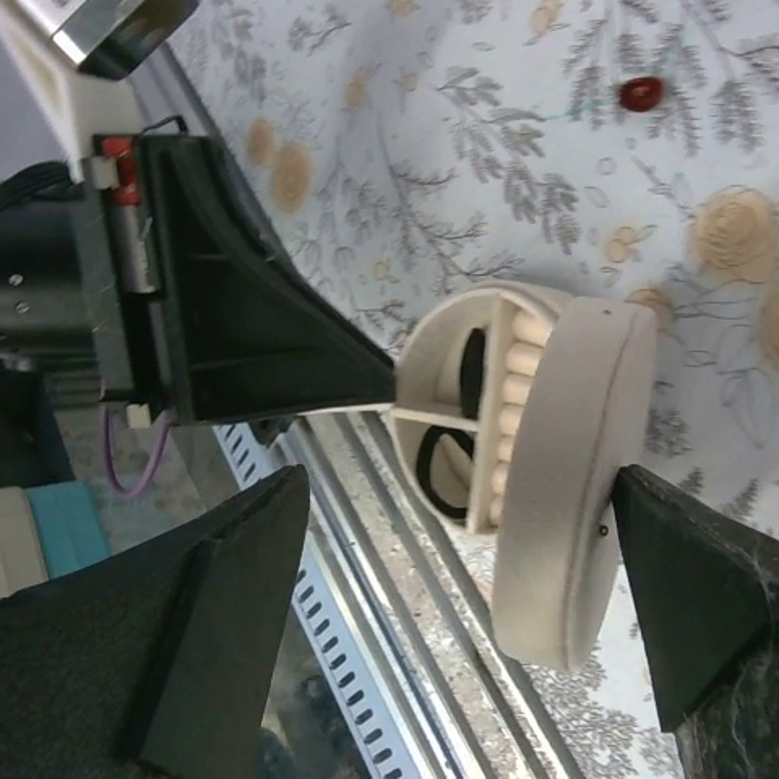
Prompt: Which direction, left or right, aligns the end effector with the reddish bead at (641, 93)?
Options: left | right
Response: right

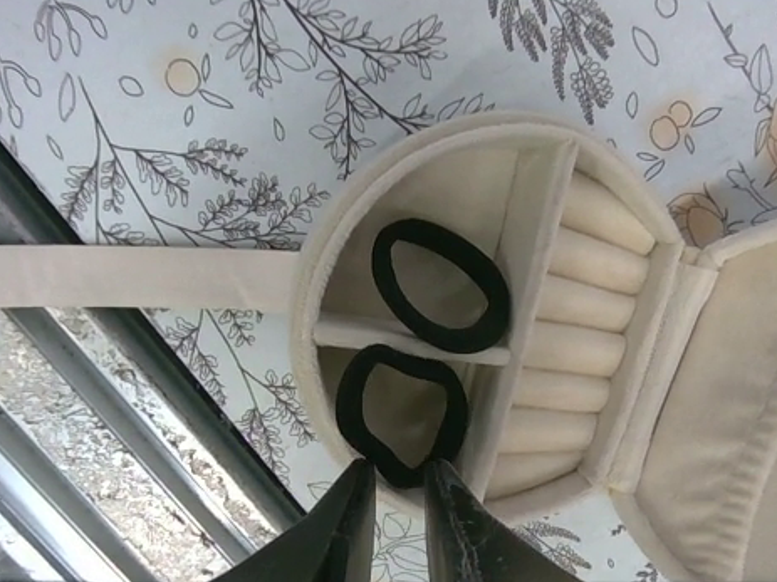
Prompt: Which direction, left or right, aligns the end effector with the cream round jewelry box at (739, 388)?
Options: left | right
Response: right

